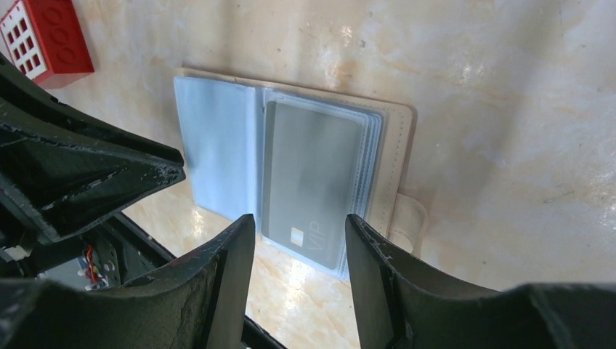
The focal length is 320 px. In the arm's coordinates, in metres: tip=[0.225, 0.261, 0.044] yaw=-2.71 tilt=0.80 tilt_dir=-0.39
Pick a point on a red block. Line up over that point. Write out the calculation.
Red block: pixel (39, 23)
Where the gripper would land: (327, 203)
Gap right in the picture ≈ -0.262 m
Gap up in the picture ≈ 0.104 m
Picture right, in the arm's axes = (cos(yaw), sin(yaw)) = (cos(-2.71), sin(-2.71)) = (-0.908, -0.418)
Picture up, in the arm's axes = (-sin(yaw), cos(yaw)) = (0.418, -0.908)
Move = gap right × picture right + gap up × picture up = -0.262 × (-0.908, -0.418) + 0.104 × (0.418, -0.908) = (0.281, 0.015) m
Target = tip + move = (0.225, 0.261) + (0.281, 0.015) = (0.506, 0.276) m
Length of the move = √(0.281² + 0.015²) = 0.281 m
Lined up to begin with (within 0.02 m)? 0.281 ≥ 0.02, so no
